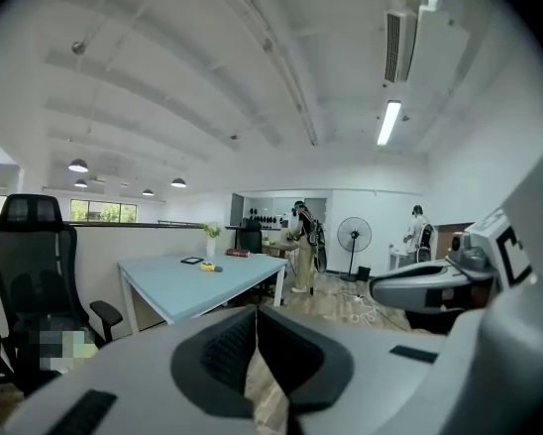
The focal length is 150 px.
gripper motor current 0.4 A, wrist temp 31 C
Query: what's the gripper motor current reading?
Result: 0.4 A
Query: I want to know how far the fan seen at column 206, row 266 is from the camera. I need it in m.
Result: 0.82 meters
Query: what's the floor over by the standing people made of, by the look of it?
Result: It looks like wood or wood-effect planks.
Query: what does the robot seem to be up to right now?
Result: It seems to be facing a table with a few small items on it, with nothing clearly held in its gripper yet.
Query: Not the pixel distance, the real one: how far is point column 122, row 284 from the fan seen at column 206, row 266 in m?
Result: 0.65 meters
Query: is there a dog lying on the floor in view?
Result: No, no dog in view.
